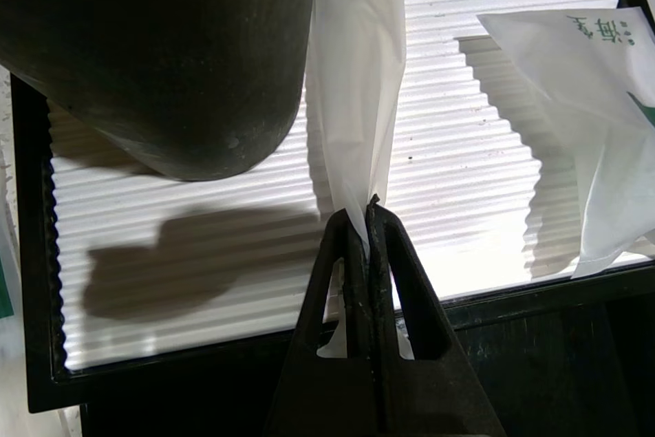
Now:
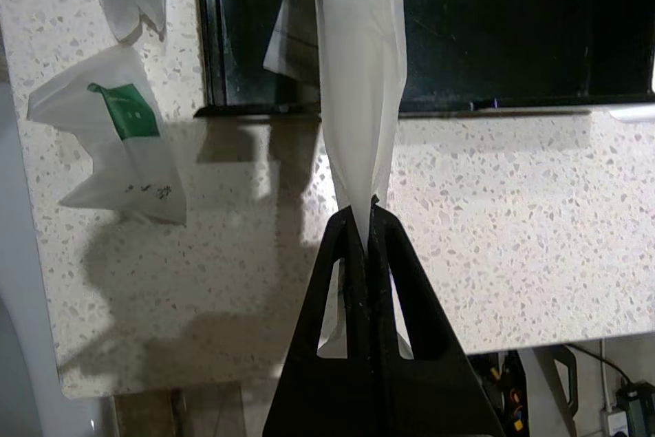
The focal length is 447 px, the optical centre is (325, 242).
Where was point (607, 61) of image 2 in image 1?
out of view
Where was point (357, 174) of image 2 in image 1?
moved
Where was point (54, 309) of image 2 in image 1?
out of view
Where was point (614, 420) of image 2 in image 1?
out of view
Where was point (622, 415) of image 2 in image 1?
out of view
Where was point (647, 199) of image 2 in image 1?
out of view
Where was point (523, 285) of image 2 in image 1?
out of view
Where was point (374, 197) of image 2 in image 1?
on the gripper
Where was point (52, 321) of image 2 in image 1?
out of view
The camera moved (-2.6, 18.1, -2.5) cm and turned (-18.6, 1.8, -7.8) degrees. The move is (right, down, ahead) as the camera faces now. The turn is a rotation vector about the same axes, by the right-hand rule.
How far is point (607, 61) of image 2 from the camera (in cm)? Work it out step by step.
In image 1: out of view, so can't triangulate
Estimated depth ≈ 22.4 cm
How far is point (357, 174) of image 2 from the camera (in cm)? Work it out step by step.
In image 1: it moved, so can't triangulate
Estimated depth ≈ 12.5 cm
